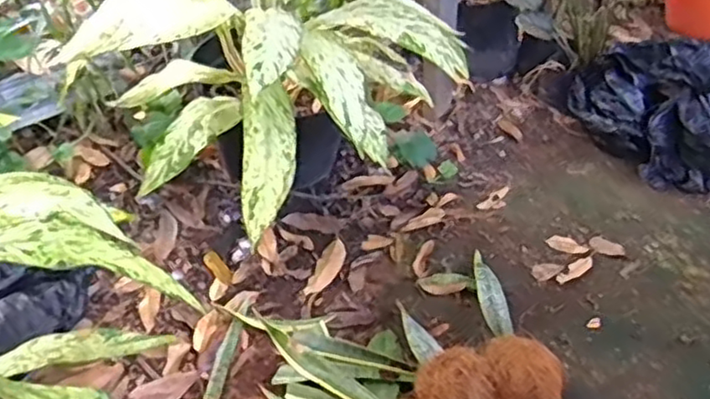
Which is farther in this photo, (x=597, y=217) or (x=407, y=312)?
(x=597, y=217)

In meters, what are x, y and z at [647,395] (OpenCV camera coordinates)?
(0.422, 0.283, 0.929)

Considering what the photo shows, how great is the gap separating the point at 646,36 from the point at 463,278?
3.252 ft

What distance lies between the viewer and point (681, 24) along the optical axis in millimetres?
1848

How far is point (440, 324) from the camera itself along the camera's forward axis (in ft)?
3.51

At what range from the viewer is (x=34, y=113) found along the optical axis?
52.23 inches

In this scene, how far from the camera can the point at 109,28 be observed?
0.89 metres

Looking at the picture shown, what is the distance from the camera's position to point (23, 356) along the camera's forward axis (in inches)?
32.96

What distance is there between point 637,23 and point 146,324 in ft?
4.70

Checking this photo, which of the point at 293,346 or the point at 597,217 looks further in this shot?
the point at 597,217

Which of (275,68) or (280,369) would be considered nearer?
(275,68)

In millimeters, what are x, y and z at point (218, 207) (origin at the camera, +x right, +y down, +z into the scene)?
(-263, 17, 1289)

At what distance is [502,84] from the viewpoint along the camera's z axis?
5.270ft

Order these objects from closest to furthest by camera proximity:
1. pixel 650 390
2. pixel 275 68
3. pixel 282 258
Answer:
pixel 275 68 → pixel 650 390 → pixel 282 258

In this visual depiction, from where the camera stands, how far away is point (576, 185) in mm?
1304

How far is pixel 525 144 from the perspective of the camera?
1446mm

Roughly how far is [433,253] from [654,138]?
512mm

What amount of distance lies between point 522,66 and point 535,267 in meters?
0.65

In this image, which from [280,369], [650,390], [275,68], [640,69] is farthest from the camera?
[640,69]

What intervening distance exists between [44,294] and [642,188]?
109.0 centimetres

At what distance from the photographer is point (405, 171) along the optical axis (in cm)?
136.9

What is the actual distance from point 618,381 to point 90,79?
108.1 cm

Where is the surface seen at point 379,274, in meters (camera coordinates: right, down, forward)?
(0.045, 0.136, 1.189)
